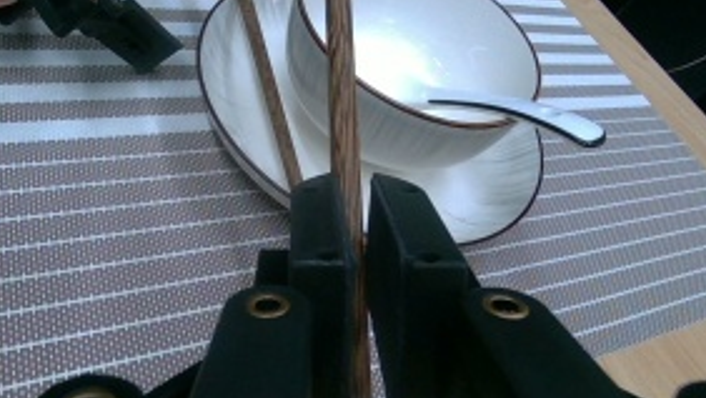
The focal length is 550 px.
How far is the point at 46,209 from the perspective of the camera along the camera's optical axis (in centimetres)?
20.0

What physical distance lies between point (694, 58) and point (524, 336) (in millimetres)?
1481

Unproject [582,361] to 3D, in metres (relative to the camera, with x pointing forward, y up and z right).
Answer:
(0.064, -0.018, 0.026)

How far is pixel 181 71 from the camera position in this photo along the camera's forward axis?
10.62 inches

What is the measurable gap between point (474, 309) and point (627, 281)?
267 millimetres

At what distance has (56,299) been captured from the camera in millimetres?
183

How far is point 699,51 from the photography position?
1290mm

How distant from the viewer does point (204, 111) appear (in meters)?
0.260

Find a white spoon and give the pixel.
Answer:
[521,116]

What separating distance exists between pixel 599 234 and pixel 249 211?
0.202 metres

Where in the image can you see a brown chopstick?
(336, 48)

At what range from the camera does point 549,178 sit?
0.332m

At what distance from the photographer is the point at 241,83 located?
0.264 m

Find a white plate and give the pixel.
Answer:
(506, 191)

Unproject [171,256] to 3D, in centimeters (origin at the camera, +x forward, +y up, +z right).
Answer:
(21.0, -2.3, -7.2)

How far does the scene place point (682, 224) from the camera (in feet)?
1.167

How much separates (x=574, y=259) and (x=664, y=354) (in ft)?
0.199

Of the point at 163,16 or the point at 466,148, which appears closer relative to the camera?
the point at 466,148

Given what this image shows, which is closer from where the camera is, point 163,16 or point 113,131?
point 113,131

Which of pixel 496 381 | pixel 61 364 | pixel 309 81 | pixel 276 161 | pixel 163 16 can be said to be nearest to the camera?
pixel 496 381

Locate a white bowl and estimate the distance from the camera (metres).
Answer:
(421, 36), 0.275 metres
